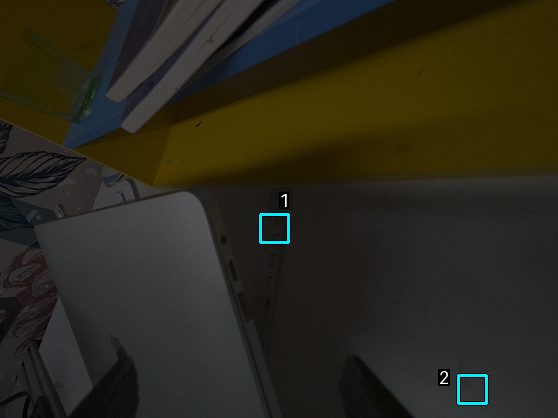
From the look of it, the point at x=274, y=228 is 28.4 cm from the camera.
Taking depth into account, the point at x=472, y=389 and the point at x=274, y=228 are 16.4 cm apart.
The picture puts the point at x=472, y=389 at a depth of 17.0 cm.
